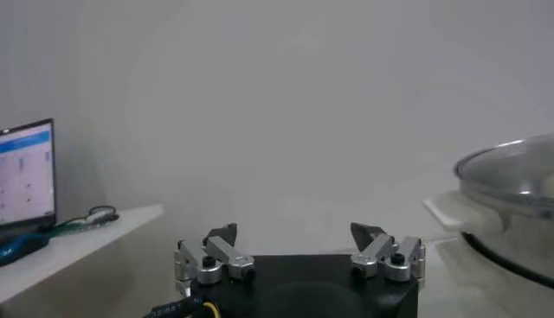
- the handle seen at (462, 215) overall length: 7.2 centimeters.
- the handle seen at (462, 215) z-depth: 26.6 centimeters.
